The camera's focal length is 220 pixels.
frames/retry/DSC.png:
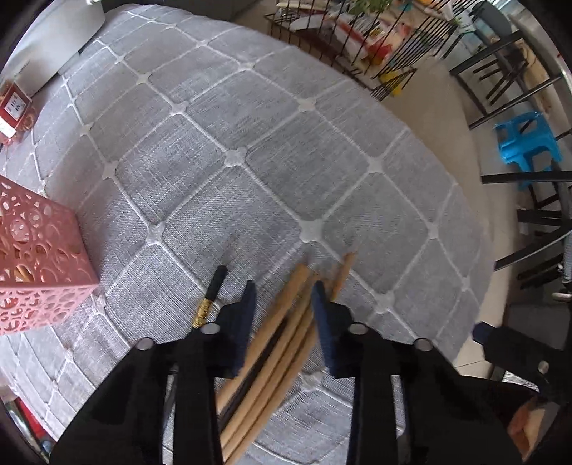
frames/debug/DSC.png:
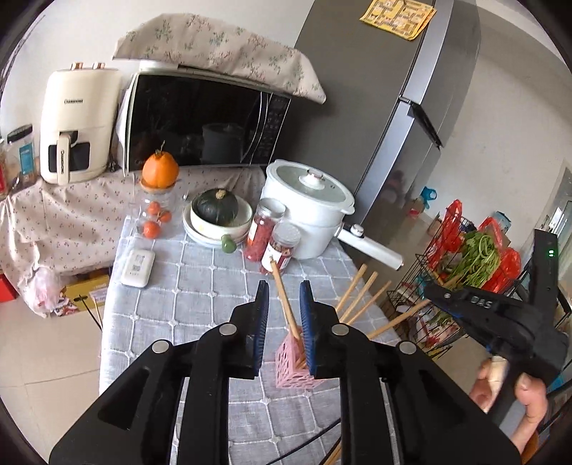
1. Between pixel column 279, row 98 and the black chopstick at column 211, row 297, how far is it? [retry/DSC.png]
152 mm.
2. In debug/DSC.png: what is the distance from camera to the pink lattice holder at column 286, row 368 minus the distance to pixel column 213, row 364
213 mm.
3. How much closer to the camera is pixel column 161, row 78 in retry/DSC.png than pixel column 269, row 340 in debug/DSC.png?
231 mm.
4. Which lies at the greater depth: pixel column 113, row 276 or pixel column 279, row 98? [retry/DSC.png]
Pixel column 279, row 98.
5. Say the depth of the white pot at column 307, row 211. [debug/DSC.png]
475 mm.
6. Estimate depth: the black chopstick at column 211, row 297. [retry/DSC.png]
122 mm.
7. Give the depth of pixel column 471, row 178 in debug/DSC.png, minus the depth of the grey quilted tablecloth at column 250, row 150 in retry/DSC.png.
1733 mm.
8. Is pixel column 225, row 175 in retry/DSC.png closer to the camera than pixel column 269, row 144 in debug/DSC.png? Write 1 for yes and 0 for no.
1
